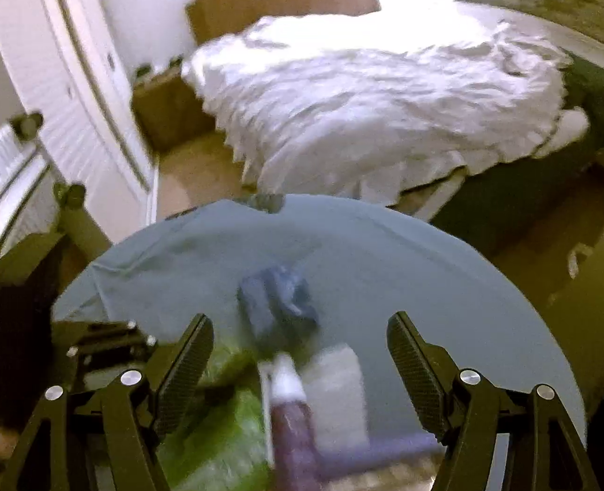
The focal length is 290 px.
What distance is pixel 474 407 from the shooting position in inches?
2.22

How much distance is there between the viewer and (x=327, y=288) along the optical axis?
0.765ft

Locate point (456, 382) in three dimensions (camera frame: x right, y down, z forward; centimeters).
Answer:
(4.4, 3.9, 6.8)

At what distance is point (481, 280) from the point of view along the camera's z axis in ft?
0.67

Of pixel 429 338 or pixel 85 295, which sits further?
pixel 85 295

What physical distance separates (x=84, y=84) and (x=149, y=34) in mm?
1091

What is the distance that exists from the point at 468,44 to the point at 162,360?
165.6 centimetres

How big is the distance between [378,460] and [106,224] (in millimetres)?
1057

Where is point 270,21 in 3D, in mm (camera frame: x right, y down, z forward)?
(-223, -1607, 1625)

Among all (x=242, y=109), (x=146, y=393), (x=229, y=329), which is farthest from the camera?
(x=242, y=109)

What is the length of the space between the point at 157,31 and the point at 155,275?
7.500 feet

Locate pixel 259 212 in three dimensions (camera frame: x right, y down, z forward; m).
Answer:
(-0.045, -0.035, 0.306)

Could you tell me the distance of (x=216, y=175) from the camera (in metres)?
1.46

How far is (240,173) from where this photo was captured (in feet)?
4.64

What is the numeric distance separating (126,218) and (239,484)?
1.21 m

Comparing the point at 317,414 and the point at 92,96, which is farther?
the point at 92,96

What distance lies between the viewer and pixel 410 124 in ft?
1.59

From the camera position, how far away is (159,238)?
0.31m

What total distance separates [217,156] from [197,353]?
166.2 centimetres

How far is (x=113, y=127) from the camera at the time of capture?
1.20 metres

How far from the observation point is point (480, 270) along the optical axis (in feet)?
0.69

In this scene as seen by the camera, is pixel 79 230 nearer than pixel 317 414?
No

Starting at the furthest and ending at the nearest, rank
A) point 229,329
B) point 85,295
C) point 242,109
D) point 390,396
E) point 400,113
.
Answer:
1. point 242,109
2. point 400,113
3. point 85,295
4. point 229,329
5. point 390,396
